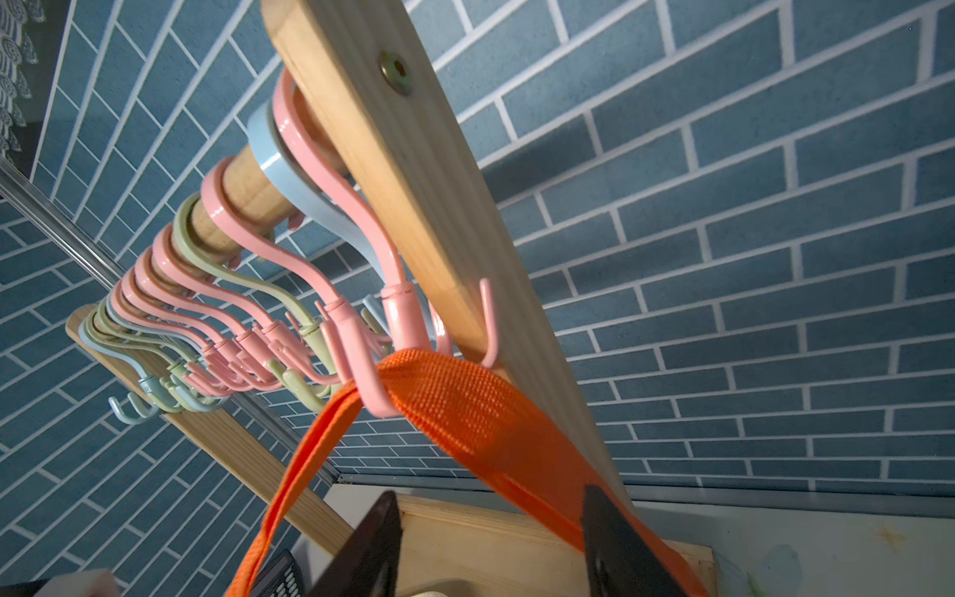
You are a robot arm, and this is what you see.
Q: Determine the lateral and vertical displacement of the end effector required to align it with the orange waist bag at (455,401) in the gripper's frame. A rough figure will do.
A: 0 inches left and 1 inch up.
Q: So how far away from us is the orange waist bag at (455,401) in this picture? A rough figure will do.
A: Approx. 4 inches.
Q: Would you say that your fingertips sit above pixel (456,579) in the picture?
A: Yes.
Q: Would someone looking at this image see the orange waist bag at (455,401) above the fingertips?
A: Yes.
